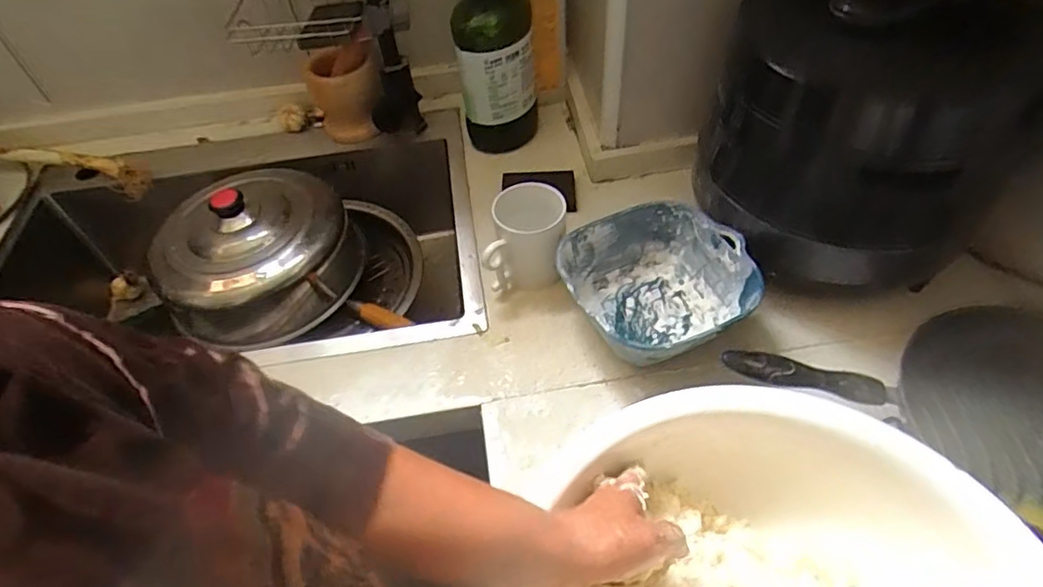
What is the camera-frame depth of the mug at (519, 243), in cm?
67.0
